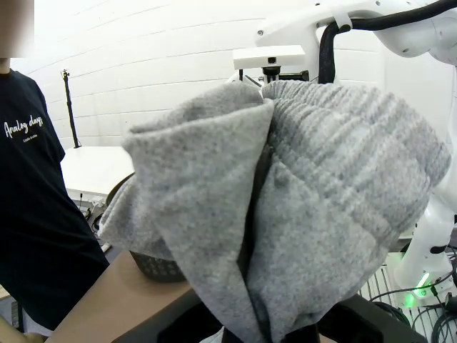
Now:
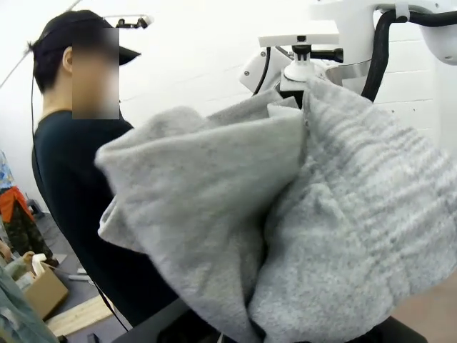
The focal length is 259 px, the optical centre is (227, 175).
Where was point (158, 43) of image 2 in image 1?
[115, 23]
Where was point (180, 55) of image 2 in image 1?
[132, 37]
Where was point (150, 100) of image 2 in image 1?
[98, 77]
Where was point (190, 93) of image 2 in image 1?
[134, 75]
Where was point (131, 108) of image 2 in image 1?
[79, 83]
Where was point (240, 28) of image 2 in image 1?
[192, 18]
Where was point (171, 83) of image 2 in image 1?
[119, 63]
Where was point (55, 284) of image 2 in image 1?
out of view
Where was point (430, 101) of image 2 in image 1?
hidden
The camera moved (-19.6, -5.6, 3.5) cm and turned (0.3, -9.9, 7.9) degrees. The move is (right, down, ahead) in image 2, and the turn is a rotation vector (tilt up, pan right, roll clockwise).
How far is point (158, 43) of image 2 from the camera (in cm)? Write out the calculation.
Same point in image 1: (115, 23)
Lens distortion: too large to triangulate
Depth by eye ≈ 162.5 cm
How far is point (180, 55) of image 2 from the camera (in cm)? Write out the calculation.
Same point in image 1: (132, 37)
Lens distortion: too large to triangulate
Depth by eye ≈ 162.9 cm
